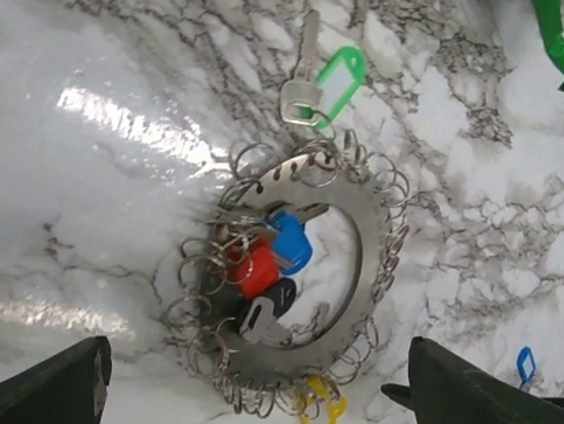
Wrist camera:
- The red tag at <256, 274> stays where it is. Does the yellow tag at <335, 406> need to move up or down in the image to get there?
- Up.
- On the screen, which way vertically is the green tag at <340, 78> from the yellow tag at <335, 406>? Up or down?
- Up.
- Relative to the yellow tag at <335, 406>, is the gripper on the right or the left in this photo?
- Left.
- On which side of the green tag at <340, 78> does the gripper appear in the picture, right or left?
- Left.
- Would the fingertips stop short of being level with the yellow tag at <335, 406> if the gripper moved 0.2 m the way it points? True or false?
- False.
